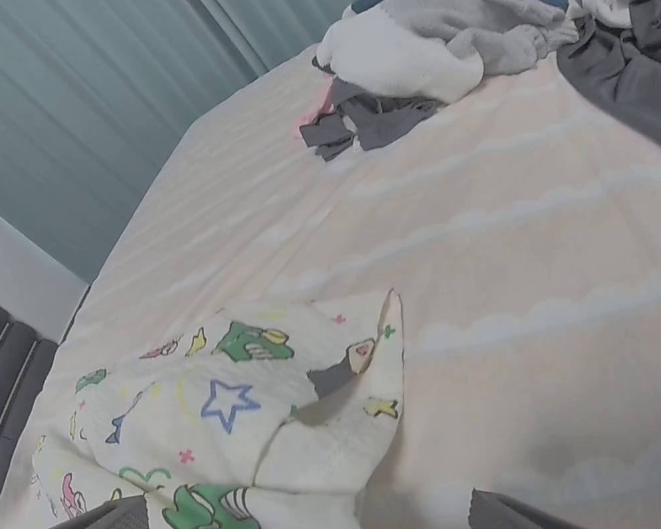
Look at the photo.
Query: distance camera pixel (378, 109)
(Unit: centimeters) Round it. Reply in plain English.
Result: Depth: 35 cm.
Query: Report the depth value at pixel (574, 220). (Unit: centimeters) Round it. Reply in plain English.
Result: Pixel (574, 220) sits about 18 cm away.
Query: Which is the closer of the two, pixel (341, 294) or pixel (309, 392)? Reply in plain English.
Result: The closer one is pixel (309, 392).
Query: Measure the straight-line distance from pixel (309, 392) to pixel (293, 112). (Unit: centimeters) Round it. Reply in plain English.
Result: Best guess: 53 cm.
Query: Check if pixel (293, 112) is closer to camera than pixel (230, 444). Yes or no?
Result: no
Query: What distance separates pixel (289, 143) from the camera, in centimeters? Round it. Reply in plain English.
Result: 48 cm, roughly.
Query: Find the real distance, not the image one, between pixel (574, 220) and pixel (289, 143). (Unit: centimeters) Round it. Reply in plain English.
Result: They're about 38 cm apart.
